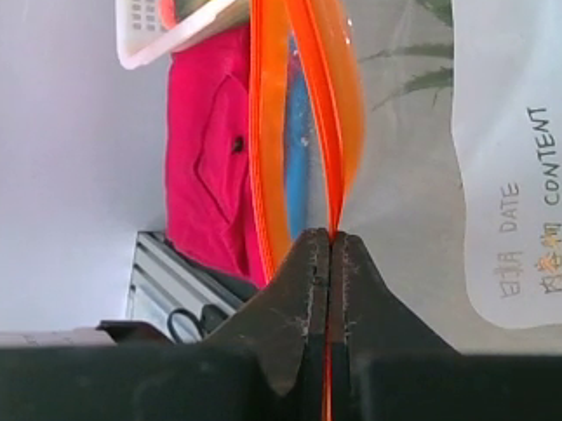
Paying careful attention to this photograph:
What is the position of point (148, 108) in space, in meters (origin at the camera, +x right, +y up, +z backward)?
(-0.166, 0.130, -0.878)

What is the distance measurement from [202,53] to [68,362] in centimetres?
65.4

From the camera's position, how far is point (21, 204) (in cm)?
83.1

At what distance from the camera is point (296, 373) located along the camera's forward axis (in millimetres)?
74

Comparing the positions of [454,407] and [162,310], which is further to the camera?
[162,310]

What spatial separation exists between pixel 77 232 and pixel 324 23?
2.563ft

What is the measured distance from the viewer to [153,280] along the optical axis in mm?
875

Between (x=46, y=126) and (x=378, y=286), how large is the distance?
2.541 ft

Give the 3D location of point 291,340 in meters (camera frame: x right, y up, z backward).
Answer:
(0.001, -0.016, -0.088)

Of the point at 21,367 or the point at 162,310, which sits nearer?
the point at 21,367

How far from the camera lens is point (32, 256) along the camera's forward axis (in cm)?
85.7

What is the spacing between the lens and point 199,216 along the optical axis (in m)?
0.71

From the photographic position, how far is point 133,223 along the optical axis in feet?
3.00

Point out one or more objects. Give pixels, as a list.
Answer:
- white basket (157,30)

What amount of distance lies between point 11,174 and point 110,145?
119mm

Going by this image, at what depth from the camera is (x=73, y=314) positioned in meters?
0.91

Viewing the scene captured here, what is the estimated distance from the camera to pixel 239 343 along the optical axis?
0.09 metres
